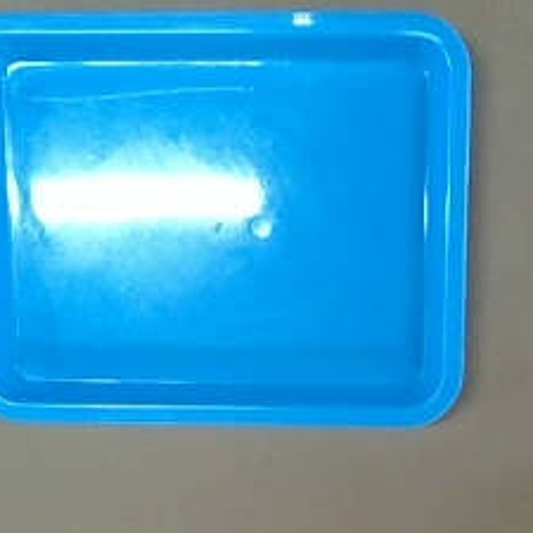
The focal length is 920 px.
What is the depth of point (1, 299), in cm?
62.3
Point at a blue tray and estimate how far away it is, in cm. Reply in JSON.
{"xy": [214, 204], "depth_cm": 61.9}
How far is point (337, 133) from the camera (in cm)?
61.1
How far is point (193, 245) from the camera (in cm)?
62.4
